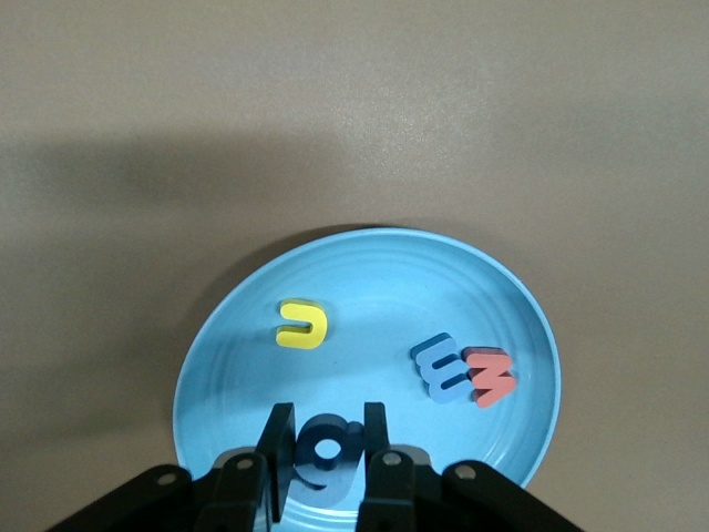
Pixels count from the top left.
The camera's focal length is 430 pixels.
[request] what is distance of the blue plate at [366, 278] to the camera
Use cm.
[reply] Approx. 21.8 centimeters.
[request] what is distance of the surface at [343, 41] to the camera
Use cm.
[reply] Approx. 19.4 centimeters.
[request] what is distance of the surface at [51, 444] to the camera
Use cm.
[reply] Approx. 22.1 centimeters.
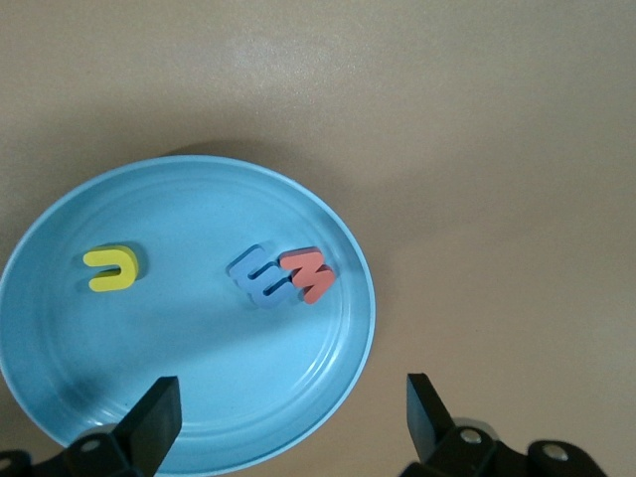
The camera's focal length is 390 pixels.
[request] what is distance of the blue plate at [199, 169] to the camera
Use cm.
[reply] Approx. 19.3 centimeters.
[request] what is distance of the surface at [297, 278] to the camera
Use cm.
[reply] Approx. 22.8 centimeters.
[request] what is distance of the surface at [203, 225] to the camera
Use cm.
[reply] Approx. 21.4 centimeters.
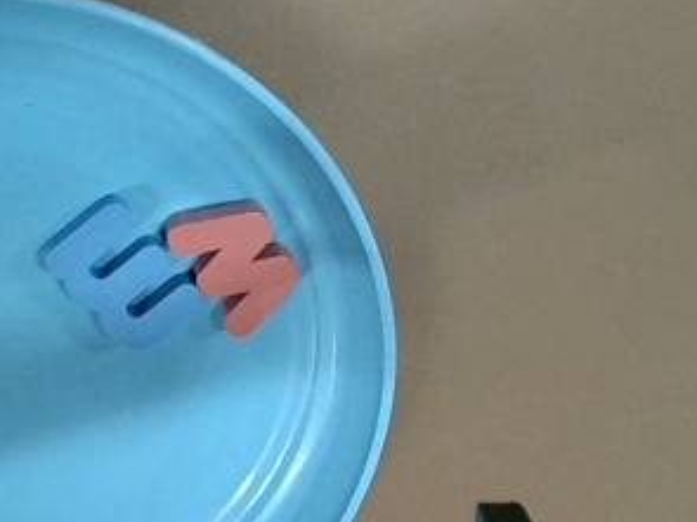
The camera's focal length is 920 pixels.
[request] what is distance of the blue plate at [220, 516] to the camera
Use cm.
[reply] Approx. 25.8 centimeters.
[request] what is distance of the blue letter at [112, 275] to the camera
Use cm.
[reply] Approx. 21.9 centimeters.
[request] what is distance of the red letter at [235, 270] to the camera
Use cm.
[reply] Approx. 22.6 centimeters.
